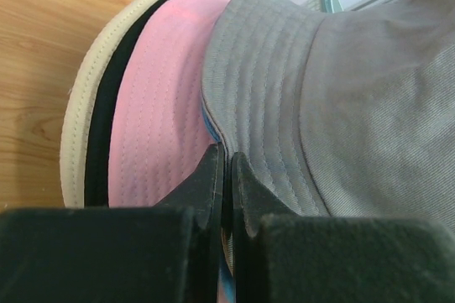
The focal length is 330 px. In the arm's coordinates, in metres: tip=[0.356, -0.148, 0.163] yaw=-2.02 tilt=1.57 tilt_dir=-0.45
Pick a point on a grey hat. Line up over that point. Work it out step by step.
Grey hat: pixel (358, 112)
Where the gripper would land: (54, 229)
Offset right in the picture: about 0.019 m
Offset up in the picture: about 0.010 m
Picture right, in the arm's axes = (cos(yaw), sin(yaw)) = (cos(-2.02), sin(-2.02)) = (-0.434, -0.901)
Picture up, in the arm's axes = (-sin(yaw), cos(yaw)) = (0.901, -0.434)
Move = offset right * picture right + offset up * picture up = 0.019 * (-0.434, -0.901) + 0.010 * (0.901, -0.434) = (0.001, -0.021) m
New position = tip + move = (0.356, -0.148) + (0.001, -0.021) = (0.357, -0.169) m
Length of the move = sqrt(0.001^2 + (-0.021)^2) = 0.021 m
Lined up already (within 0.02 m)? 0.021 >= 0.02, so no
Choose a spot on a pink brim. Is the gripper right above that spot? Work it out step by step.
Pink brim: pixel (160, 138)
Where the gripper would land: (54, 229)
Offset right in the picture: about -0.019 m (as if seen from straight overhead; perspective puts the point's pixel right of the landing spot)
Offset up in the picture: about 0.011 m
Picture right, in the arm's axes = (cos(yaw), sin(yaw)) = (cos(-2.02), sin(-2.02)) = (-0.434, -0.901)
Picture up, in the arm's axes = (-sin(yaw), cos(yaw)) = (0.901, -0.434)
Move = offset right * picture right + offset up * picture up = -0.019 * (-0.434, -0.901) + 0.011 * (0.901, -0.434) = (0.018, 0.012) m
New position = tip + move = (0.356, -0.148) + (0.018, 0.012) = (0.374, -0.136) m
Length of the move = sqrt(0.018^2 + 0.012^2) = 0.022 m
Lined up (within 0.02 m)? 0.022 >= 0.02, so no
